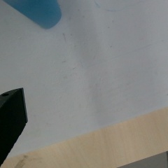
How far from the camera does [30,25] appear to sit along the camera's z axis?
0.795ft

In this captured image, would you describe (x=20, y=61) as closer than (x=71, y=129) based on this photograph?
Yes

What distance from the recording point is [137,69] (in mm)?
273

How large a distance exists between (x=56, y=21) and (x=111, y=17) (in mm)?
88

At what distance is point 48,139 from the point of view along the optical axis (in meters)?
0.290

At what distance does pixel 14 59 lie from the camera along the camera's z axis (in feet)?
0.826

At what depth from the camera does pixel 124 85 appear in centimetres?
27.8

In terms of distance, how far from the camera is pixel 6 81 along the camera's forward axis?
25.9 centimetres

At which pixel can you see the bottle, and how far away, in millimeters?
(35, 11), 238 millimeters

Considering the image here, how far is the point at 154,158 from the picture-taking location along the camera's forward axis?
342 millimetres

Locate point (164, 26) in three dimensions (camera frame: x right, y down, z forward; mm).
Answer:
(137, -99, 260)

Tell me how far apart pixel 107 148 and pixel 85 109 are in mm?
106

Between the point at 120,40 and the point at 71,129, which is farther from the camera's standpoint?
the point at 71,129

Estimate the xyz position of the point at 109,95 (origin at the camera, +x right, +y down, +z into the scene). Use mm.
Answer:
(47, 21, 280)

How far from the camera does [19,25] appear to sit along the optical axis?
0.790ft

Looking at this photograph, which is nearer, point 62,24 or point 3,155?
point 3,155

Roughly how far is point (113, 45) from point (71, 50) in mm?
71

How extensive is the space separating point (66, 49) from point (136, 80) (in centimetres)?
13.7
